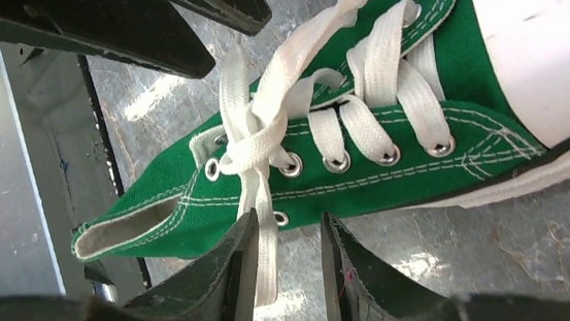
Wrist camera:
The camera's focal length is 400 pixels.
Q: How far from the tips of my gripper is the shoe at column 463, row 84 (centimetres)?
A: around 7.5 cm
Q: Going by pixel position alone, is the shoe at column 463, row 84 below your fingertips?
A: no
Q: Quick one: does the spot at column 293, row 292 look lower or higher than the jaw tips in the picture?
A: lower
